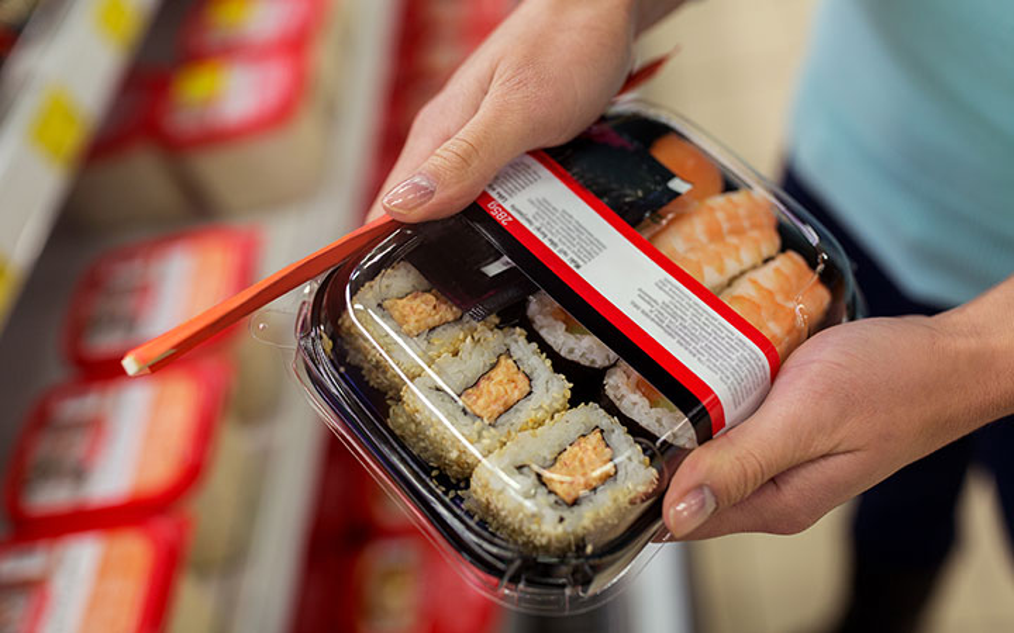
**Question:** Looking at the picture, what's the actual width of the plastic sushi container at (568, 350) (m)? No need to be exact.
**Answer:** 0.13

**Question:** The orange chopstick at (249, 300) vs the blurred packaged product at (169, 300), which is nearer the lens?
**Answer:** orange chopstick

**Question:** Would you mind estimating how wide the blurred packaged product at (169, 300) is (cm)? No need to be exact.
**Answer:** 12

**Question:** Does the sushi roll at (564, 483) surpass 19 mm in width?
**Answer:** yes

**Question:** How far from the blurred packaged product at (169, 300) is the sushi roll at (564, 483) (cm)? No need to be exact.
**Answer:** 36

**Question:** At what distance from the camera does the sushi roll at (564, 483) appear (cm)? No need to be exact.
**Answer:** 38

